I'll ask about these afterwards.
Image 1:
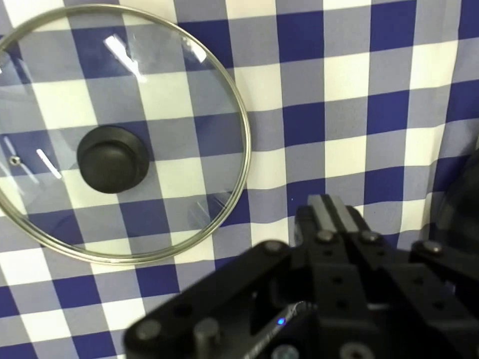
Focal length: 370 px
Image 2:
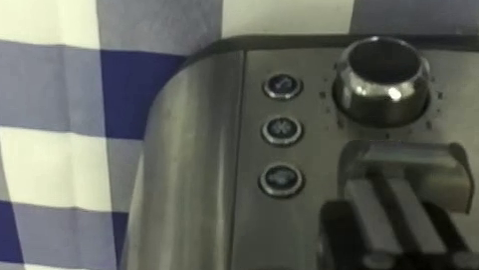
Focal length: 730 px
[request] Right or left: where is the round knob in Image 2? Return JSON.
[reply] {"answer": "right"}
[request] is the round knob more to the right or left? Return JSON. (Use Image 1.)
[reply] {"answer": "left"}
